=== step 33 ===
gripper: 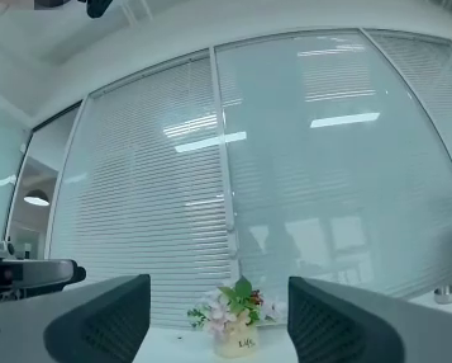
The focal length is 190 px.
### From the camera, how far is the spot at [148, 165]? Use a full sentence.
Measured from the camera, the spot at [148, 165] is 90.9 cm away.

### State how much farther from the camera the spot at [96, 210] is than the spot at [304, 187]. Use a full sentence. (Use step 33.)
Relative to the spot at [304, 187], the spot at [96, 210] is further back by 15.8 cm.

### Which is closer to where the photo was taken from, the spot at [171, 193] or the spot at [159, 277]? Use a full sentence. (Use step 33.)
Looking at the spot at [171, 193] and the spot at [159, 277], what sits nearer the lens is the spot at [159, 277].

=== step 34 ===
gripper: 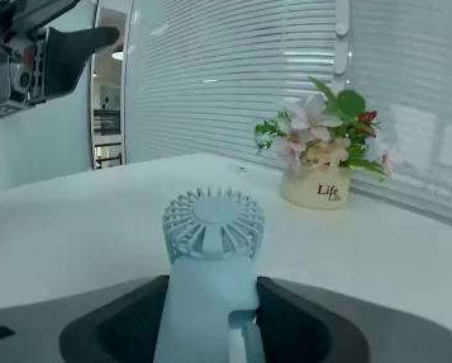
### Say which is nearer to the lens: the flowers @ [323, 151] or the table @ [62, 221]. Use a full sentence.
Looking at the flowers @ [323, 151] and the table @ [62, 221], the camera sits closer to the table.

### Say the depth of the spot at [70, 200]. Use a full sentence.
The range from the camera to the spot at [70, 200] is 24.3 cm.

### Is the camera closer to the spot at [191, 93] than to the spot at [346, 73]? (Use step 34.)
No.

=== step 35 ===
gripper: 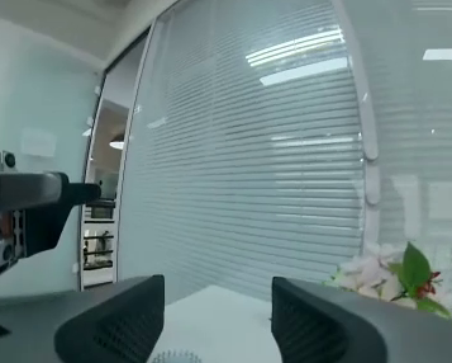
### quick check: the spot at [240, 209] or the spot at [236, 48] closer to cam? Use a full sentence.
Of the spot at [240, 209] and the spot at [236, 48], nearest the camera position is the spot at [240, 209].

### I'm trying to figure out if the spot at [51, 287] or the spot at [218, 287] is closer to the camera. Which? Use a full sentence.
Looking at the spot at [51, 287] and the spot at [218, 287], what sits nearer the lens is the spot at [218, 287].

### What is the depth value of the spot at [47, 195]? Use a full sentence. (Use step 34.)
The scene depth at the spot at [47, 195] is 24.4 cm.

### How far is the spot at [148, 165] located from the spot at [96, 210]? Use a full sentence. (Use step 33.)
The real-world distance between the spot at [148, 165] and the spot at [96, 210] is approximately 36.9 cm.

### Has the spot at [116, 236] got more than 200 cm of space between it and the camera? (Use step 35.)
No.

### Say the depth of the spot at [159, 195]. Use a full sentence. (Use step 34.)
The camera sees the spot at [159, 195] at a depth of 30.1 cm.

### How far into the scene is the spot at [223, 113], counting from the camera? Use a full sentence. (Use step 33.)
The estimated depth of the spot at [223, 113] from the camera is 92.1 cm.

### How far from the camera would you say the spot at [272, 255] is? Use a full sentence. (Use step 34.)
The depth of the spot at [272, 255] is 19.0 cm.

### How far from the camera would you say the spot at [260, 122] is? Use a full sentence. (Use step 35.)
Looking through the camera, the spot at [260, 122] is about 57.2 cm away.

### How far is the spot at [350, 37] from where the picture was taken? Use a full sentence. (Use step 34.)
The photo places the spot at [350, 37] at a depth of 34.9 cm.

